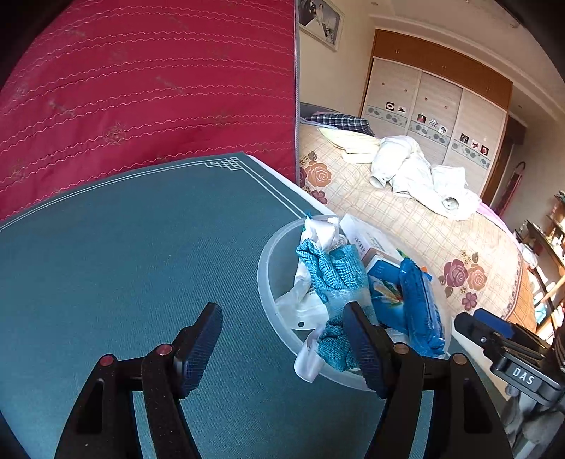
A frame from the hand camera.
Q: please estimate depth for the teal cloth pouch
Use a full sentence. (Use 'None' if it's out of view.)
A: From the viewpoint of this photo, the teal cloth pouch is 155 millimeters away.
Q: Give the pixel coordinates of the wardrobe. (Use 'None' if it's out of view.)
A: (441, 117)
Q: Checking: how far is point (243, 259) from the red quilted mattress near (141, 88)? Use a full sentence. (Use 'None' if it's out of view.)
A: Between point (243, 259) and the red quilted mattress near (141, 88), the distance is 544 millimeters.
Q: At which pixel can you see the translucent plastic bowl, and how far away, in millimeters? (Use 'None' if it's out of view.)
A: (269, 282), 186 millimeters
